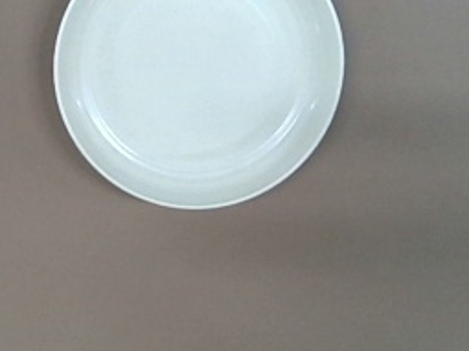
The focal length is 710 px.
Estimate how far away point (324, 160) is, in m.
0.53
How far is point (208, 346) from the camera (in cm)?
56.8
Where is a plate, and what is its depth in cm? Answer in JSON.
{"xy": [197, 57], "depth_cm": 50.1}
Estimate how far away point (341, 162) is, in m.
0.53
